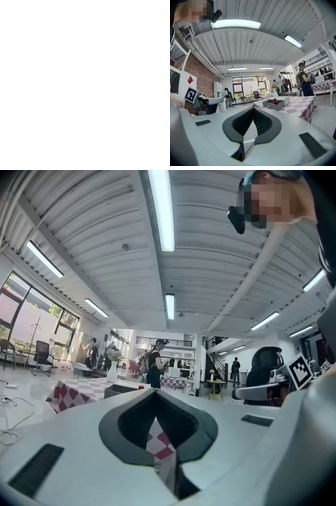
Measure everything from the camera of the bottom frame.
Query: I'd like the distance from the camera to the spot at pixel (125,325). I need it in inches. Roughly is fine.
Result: 172
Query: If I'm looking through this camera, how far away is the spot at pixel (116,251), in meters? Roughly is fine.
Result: 1.42
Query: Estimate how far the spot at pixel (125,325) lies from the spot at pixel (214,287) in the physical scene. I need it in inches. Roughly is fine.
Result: 151
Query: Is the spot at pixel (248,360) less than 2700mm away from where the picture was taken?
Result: No
